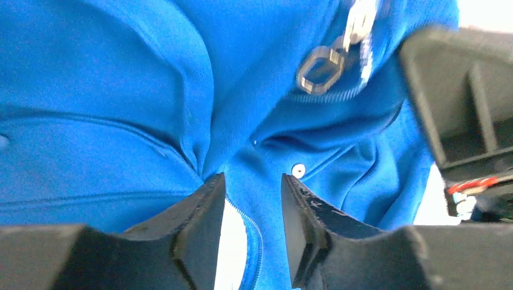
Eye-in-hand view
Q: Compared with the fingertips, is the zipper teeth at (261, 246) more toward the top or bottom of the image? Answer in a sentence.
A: The zipper teeth at (261, 246) is closer to the bottom edge than the fingertips.
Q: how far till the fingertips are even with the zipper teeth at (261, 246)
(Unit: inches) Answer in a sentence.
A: Along where the gripper points, the separation between its tips and the zipper teeth at (261, 246) is 0.8 inches.
